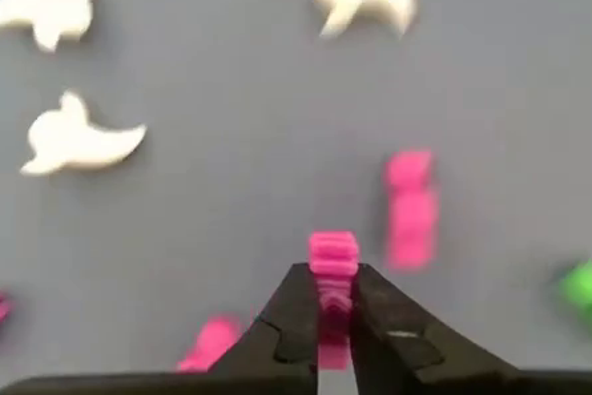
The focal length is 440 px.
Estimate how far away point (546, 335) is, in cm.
14.1
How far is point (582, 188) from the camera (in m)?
0.14
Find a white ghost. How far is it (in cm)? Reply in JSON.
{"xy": [72, 142], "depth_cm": 13.3}
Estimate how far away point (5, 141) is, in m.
0.14
